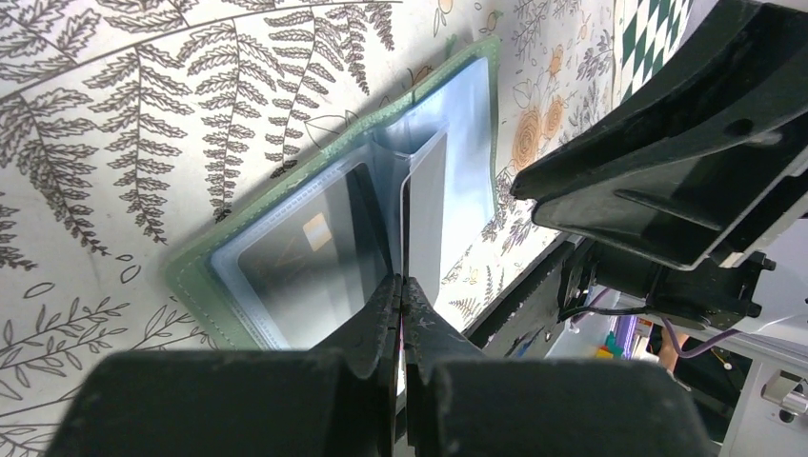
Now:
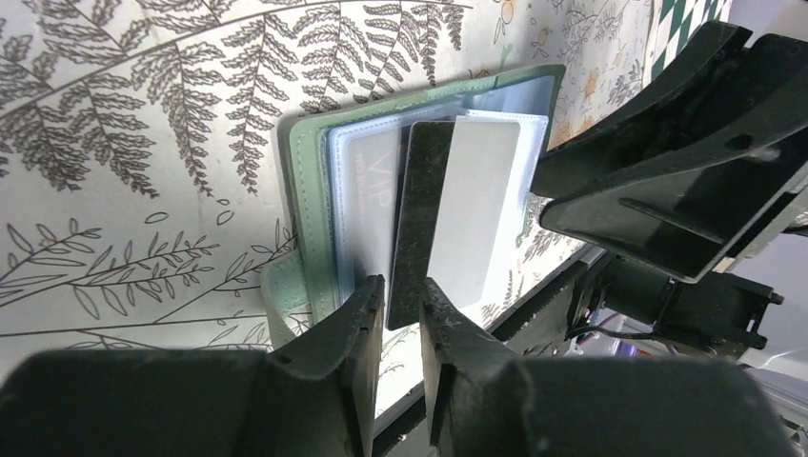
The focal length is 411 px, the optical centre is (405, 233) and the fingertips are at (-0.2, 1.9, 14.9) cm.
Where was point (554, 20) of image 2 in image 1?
[502, 1]
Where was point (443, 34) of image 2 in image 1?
[370, 36]
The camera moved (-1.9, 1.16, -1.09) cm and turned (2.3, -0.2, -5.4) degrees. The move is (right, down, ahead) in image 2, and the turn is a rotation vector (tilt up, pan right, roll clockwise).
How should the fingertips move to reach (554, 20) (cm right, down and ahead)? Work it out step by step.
In image 1: (502, 1)
Lens distortion: small
With the camera's turn undone = (502, 1) rotated by (-2.3, 0.2, 5.4) degrees = (522, 32)
Parallax in x = 522 - 554 = -32 px
Pixels from centre = 522 - 405 = 117 px
Depth = (focal length × move right - pixels from centre × move ahead) / parallax = (411 × (-1.9) - 117 × (-1.09)) / (-32) = (-780.9 - (-127.53)) / (-32) = -653.37 / (-32) = 20.4 cm
Right of the camera = (x - centre x) × depth / focal length = (554 - 405) × 20.4 / 411 = 7.4 cm
Down from the camera = (y - centre y) × depth / focal length = (20 - 233) × 20.4 / 411 = -10.6 cm
Offset = (right, down, depth) - fingertips = (7.4, -10.6, 20.4) - (-0.2, 1.9, 14.9) = (7.6, -12.5, 5.5) cm
Is that point where the fingertips would close? no
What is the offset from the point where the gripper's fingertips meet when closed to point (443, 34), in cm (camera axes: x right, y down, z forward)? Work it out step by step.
In image 1: (370, 36)
Lens distortion: small
With the camera's turn undone = (370, 36) rotated by (-2.3, 0.2, 5.4) degrees = (390, 54)
Parallax in x = 390 - 443 = -53 px
Pixels from centre = 390 - 405 = -15 px
Depth = (focal length × move right - pixels from centre × move ahead) / parallax = (411 × (-1.9) - (-15) × (-1.09)) / (-53) = (-780.9 - 16.35) / (-53) = -797.25 / (-53) = 15.0 cm
Right of the camera = (x - centre x) × depth / focal length = (443 - 405) × 15.0 / 411 = 1.4 cm
Down from the camera = (y - centre y) × depth / focal length = (34 - 233) × 15.0 / 411 = -7.3 cm
Offset = (right, down, depth) - fingertips = (1.4, -7.3, 15.0) - (-0.2, 1.9, 14.9) = (1.6, -9.2, 0.1) cm
Is that point where the fingertips would close? no
